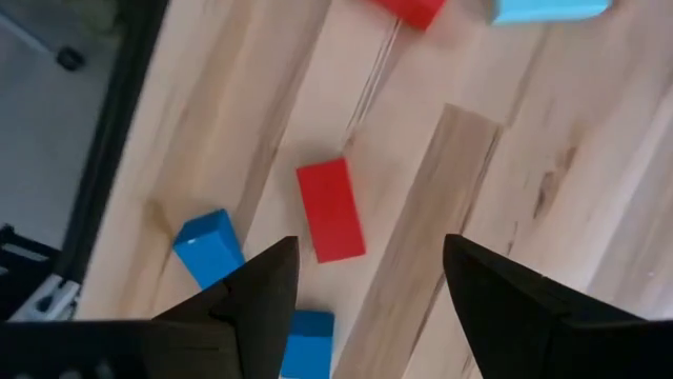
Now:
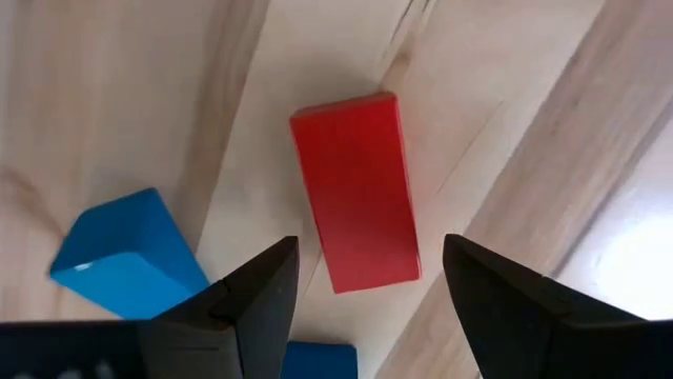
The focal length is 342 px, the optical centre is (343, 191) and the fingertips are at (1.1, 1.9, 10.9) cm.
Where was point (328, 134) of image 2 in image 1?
[315, 177]
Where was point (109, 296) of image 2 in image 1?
[196, 264]
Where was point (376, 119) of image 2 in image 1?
[338, 170]
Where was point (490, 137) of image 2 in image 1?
[396, 182]
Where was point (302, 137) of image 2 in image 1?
[302, 179]
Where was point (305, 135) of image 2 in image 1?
[303, 178]
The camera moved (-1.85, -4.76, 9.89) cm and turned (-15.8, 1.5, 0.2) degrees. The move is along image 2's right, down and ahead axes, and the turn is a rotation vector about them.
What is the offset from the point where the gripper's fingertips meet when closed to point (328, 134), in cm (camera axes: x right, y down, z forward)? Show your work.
In image 1: (315, 177)
Lens distortion: small
Corrected for the turn = (315, 177) rotated by (15.8, -1.5, -0.2) degrees = (304, 79)
Disparity in y = 79 - 134 = -55 px
Pixels from centre = 79 - 191 = -112 px
Depth = (focal length * move down - pixels from centre * move ahead) / disparity = (342 * (-4.76) - (-112) * 9.89) / (-55) = (-1627.92 - (-1107.68)) / (-55) = -520.24 / (-55) = 9.5 cm
Right of the camera = (x - centre x) * depth / focal length = (328 - 343) * 9.5 / 342 = -0.4 cm
Down from the camera = (y - centre y) * depth / focal length = (134 - 191) * 9.5 / 342 = -1.6 cm
From the fingertips = (right, down, depth) - fingertips = (-0.4, -1.6, 9.5) - (1.1, 1.9, 10.9) = (-1.5, -3.5, -1.4) cm
Between the fingers? no
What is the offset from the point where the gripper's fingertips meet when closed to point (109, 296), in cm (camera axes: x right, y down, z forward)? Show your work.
In image 1: (196, 264)
Lens distortion: small
Corrected for the turn = (196, 264) rotated by (15.8, -1.5, -0.2) degrees = (188, 169)
Disparity in y = 169 - 296 = -127 px
Pixels from centre = 169 - 191 = -22 px
Depth = (focal length * move down - pixels from centre * move ahead) / disparity = (342 * (-4.76) - (-22) * 9.89) / (-127) = (-1627.92 - (-217.58)) / (-127) = -1410.34 / (-127) = 11.1 cm
Right of the camera = (x - centre x) * depth / focal length = (109 - 343) * 11.1 / 342 = -7.6 cm
Down from the camera = (y - centre y) * depth / focal length = (296 - 191) * 11.1 / 342 = 3.4 cm
From the fingertips = (right, down, depth) - fingertips = (-7.6, 3.4, 11.1) - (1.1, 1.9, 10.9) = (-8.7, 1.5, 0.2) cm
Between the fingers? no
